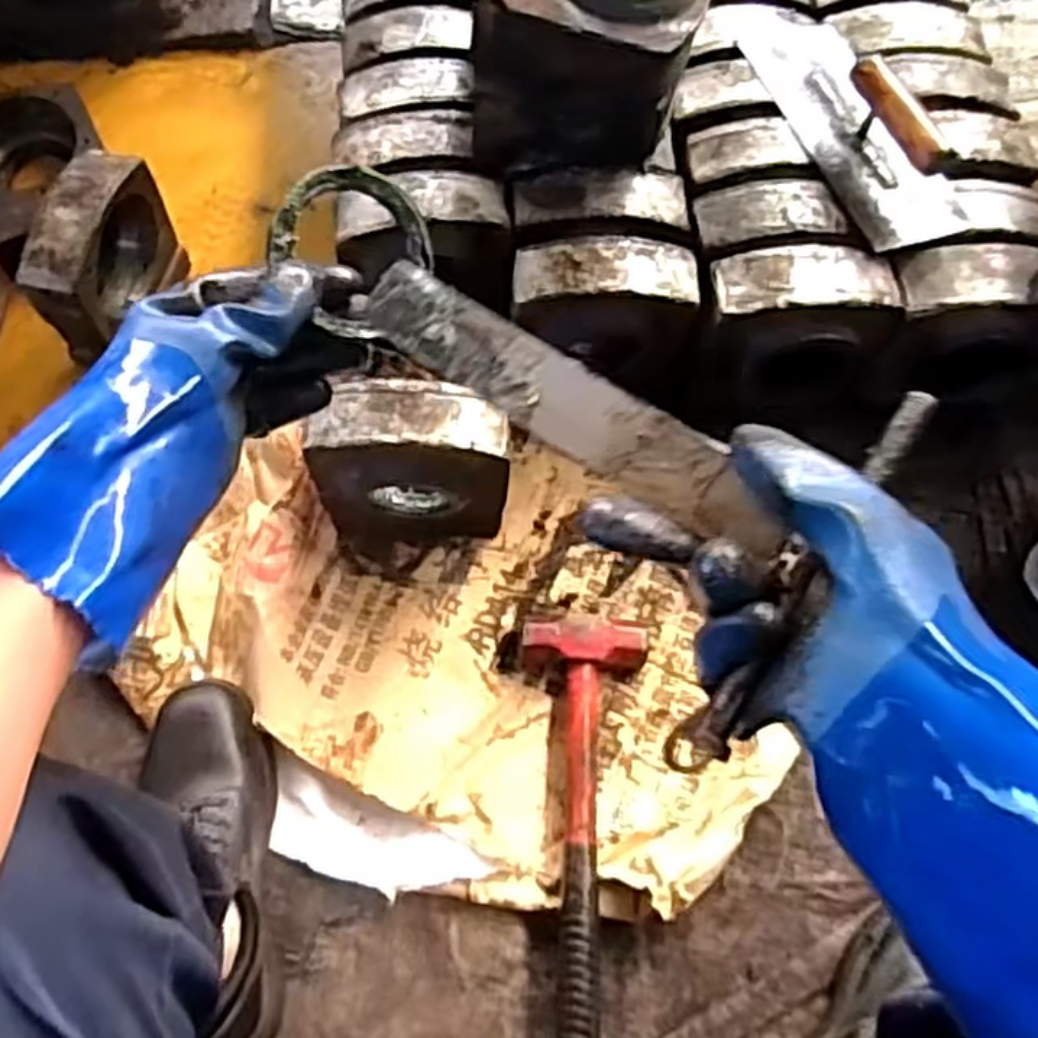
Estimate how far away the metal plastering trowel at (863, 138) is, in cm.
84.2
